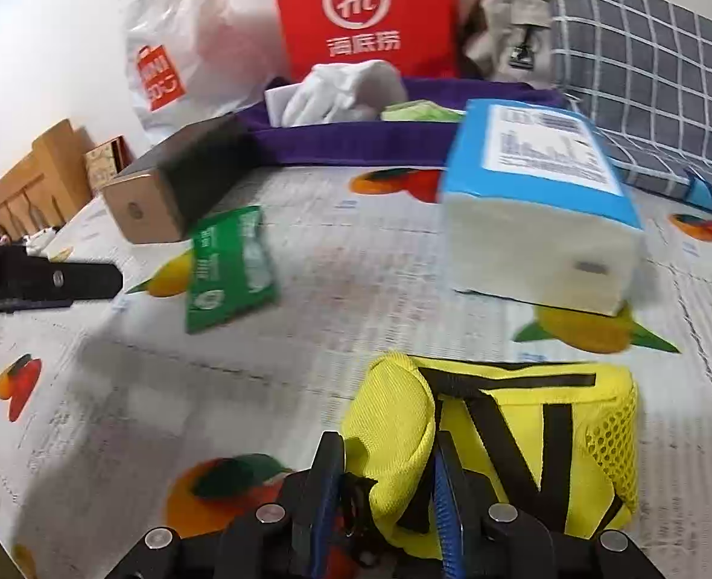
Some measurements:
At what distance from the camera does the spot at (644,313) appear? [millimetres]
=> 148 mm
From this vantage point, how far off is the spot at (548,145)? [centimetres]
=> 16.7 cm
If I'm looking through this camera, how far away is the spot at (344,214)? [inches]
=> 9.8 in
